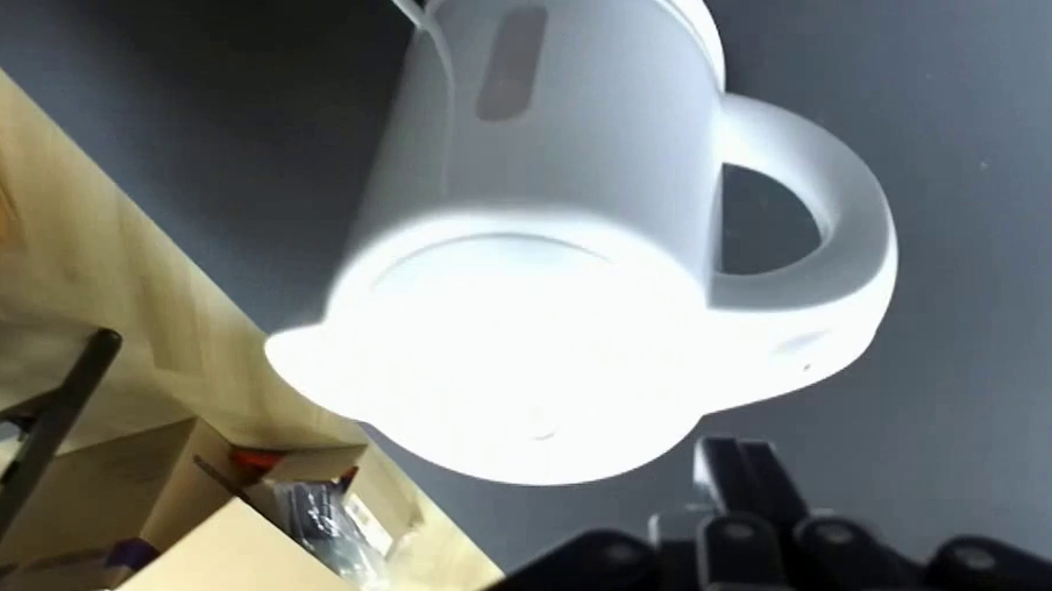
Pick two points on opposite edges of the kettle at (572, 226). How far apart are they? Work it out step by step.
Real size ≈ 16.2 cm
Endpoints: (374, 167), (882, 318)
Size in the image = √((882 − 374)² + (318 − 167)²) = 530 px
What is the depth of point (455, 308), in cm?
24.1
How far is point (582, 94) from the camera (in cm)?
25.4
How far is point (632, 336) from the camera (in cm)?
24.5
